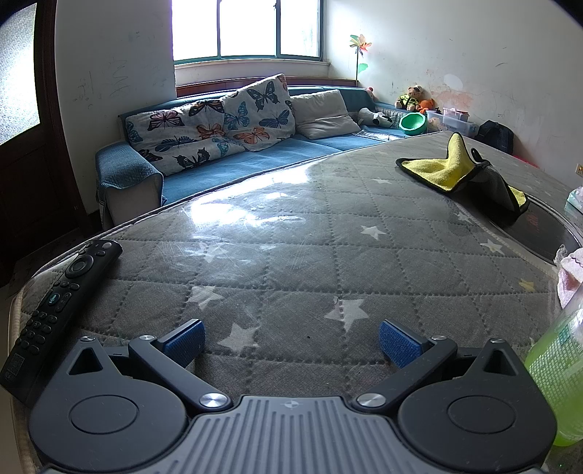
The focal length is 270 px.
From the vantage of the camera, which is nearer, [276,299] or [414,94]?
[276,299]

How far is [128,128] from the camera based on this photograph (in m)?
1.191

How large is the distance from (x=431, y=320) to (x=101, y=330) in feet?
0.793

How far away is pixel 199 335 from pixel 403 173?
39.1 centimetres

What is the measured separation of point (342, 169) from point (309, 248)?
21.0 cm

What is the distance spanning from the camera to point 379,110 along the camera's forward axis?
2.356 meters

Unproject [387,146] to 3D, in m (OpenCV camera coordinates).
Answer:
(0.207, -0.238, 0.537)

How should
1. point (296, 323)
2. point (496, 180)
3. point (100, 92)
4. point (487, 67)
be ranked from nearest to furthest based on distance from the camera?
point (296, 323) → point (496, 180) → point (100, 92) → point (487, 67)

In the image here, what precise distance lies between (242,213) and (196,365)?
0.587 ft

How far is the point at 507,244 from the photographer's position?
252 mm

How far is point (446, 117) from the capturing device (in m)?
1.806

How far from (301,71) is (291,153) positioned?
1.863 meters

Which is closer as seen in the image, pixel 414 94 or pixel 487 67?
pixel 487 67

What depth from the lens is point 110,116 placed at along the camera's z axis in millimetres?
1200

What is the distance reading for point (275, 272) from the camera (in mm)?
214

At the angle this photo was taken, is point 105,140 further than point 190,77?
No

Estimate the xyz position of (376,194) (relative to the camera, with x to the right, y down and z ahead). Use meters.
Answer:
(0.107, -0.077, 0.331)

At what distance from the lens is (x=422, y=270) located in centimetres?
21.7

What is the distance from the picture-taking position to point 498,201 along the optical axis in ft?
1.048

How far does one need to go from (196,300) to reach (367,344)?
0.124 metres

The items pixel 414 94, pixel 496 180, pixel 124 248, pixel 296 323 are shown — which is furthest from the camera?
pixel 414 94

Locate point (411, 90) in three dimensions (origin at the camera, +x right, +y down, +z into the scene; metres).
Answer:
(1.151, -1.586, 2.092)

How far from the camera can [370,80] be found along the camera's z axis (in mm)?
2433
